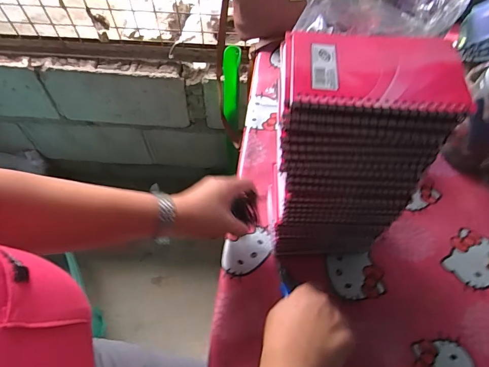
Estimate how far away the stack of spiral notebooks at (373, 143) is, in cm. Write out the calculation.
Edge pixels: (360, 35), (360, 252)
Physical span ≈ 23.9 cm
Span in pixels = 252 − 35 = 217 px
Focal length ≈ 360 px
Depth = focal length × physical span ÷ span in pixels = 360 × 23.9 ÷ 217 = 39.6 cm
